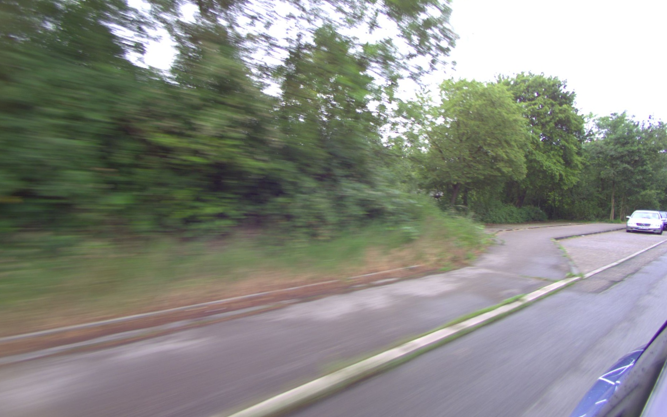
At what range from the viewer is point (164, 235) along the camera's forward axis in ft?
19.1

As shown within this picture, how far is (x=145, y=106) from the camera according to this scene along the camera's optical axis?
18.5 ft

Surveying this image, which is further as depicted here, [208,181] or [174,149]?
[208,181]

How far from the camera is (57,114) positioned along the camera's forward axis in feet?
15.4

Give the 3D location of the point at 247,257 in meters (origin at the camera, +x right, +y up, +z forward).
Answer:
(-1.48, -0.80, 5.98)

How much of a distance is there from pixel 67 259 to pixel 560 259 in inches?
410

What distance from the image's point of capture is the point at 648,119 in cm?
3823

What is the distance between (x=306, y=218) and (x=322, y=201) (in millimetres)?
461

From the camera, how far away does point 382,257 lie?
726 cm

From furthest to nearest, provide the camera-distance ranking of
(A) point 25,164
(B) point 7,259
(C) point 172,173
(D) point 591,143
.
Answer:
(D) point 591,143
(C) point 172,173
(A) point 25,164
(B) point 7,259

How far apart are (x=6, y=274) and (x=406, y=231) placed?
6.91m

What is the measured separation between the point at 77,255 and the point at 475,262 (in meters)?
8.04

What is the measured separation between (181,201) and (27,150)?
2.11m

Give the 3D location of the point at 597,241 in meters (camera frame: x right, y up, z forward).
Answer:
(11.13, -1.36, 14.88)

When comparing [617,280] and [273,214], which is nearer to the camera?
[273,214]

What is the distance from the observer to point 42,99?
14.6ft

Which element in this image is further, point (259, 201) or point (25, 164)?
point (259, 201)

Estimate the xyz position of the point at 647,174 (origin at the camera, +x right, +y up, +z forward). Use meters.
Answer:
(32.15, 3.38, 36.08)

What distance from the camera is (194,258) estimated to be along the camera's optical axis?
538 centimetres

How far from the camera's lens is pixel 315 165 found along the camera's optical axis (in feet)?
25.9

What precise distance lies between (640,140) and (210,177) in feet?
155

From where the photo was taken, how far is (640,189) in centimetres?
3771

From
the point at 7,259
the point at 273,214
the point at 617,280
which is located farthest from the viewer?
the point at 617,280
